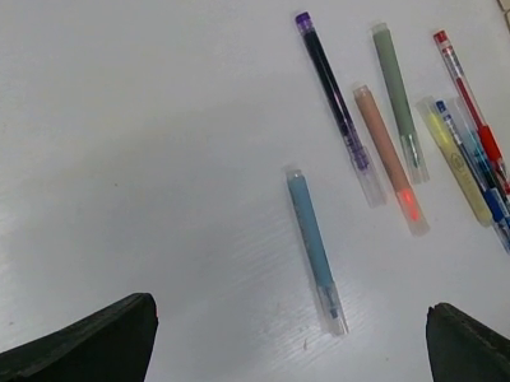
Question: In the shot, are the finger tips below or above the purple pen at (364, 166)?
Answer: below

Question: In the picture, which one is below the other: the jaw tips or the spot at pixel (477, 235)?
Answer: the jaw tips

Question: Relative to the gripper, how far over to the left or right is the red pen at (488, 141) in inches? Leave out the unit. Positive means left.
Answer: -6.0

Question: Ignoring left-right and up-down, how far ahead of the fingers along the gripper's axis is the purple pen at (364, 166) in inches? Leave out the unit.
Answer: 7.6

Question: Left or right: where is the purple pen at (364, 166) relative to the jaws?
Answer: right

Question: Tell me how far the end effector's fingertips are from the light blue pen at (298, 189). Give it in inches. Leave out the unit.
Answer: 7.6

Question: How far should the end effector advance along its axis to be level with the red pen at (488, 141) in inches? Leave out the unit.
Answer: 9.9

